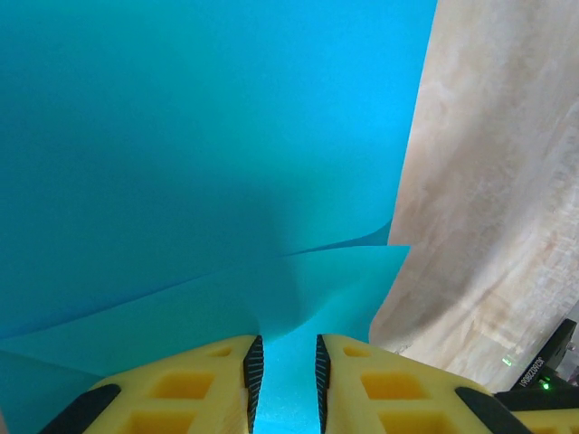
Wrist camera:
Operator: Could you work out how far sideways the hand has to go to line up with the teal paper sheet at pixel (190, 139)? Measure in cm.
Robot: left 1.8 cm
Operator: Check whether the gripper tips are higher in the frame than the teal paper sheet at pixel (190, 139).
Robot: no
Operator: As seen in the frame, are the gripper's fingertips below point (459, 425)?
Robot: no
